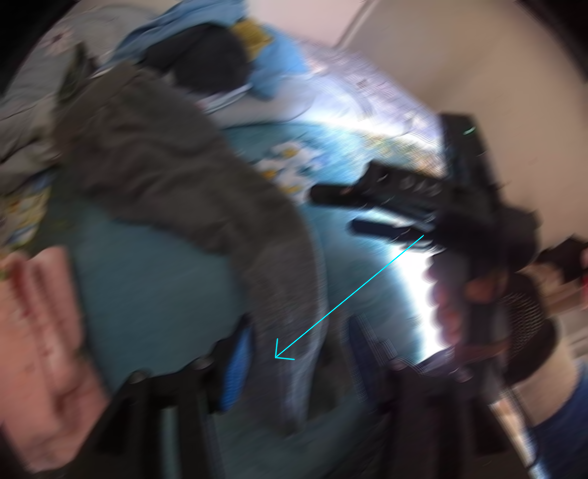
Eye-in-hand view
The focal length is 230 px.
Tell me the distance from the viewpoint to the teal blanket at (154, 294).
174 mm
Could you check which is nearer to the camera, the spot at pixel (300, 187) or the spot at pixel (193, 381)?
The spot at pixel (193, 381)
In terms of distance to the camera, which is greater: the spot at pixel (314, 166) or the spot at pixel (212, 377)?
The spot at pixel (314, 166)
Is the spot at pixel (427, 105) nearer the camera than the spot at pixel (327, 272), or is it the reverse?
The spot at pixel (327, 272)
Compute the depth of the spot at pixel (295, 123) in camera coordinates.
356 mm
